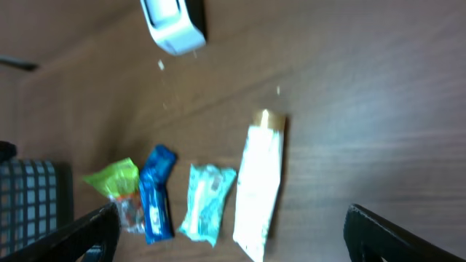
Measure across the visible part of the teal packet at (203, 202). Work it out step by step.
Actual span: about 12.4 cm
Opposite edges: (193, 240), (214, 167)
Span in pixels = sqrt((214 - 193)^2 + (240 - 167)^2) = 76 px
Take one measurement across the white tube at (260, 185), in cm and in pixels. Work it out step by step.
Actual span: about 5.8 cm
Opposite edges: (238, 180), (277, 189)
Span in pixels = sqrt((277 - 238)^2 + (189 - 180)^2) = 40 px
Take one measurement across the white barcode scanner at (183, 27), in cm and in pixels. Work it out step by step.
Actual span: about 10.0 cm
Opposite edges: (148, 27), (204, 27)
Span in pixels = 204 - 148 = 56 px
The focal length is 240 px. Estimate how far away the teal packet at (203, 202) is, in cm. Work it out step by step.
Depth = focal length * actual span / span in pixels = 240 * 12.4 / 76 = 39.2 cm
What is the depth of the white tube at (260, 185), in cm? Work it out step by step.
Depth = focal length * actual span / span in pixels = 240 * 5.8 / 40 = 34.8 cm
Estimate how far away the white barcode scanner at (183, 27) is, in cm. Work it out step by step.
Depth = focal length * actual span / span in pixels = 240 * 10.0 / 56 = 42.9 cm
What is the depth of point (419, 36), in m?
0.279
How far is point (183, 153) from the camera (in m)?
0.451
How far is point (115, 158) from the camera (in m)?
0.555
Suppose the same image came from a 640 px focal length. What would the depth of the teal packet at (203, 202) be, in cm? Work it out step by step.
Depth = focal length * actual span / span in pixels = 640 * 12.4 / 76 = 104.4 cm
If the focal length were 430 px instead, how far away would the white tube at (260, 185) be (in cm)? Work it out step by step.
Depth = focal length * actual span / span in pixels = 430 * 5.8 / 40 = 62.4 cm
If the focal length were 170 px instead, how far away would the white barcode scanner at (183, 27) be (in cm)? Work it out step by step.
Depth = focal length * actual span / span in pixels = 170 * 10.0 / 56 = 30.4 cm
